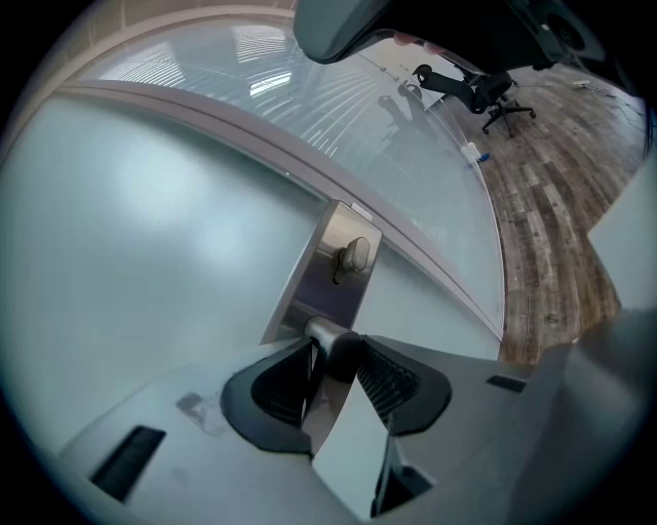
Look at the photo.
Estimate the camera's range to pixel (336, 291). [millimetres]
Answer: 123 millimeters
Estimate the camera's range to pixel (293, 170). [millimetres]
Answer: 177 millimeters
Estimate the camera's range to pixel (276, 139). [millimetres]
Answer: 173 millimeters
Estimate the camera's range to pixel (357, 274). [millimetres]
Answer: 127 millimeters
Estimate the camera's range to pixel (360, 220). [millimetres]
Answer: 132 millimeters
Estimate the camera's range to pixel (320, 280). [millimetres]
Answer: 121 millimeters
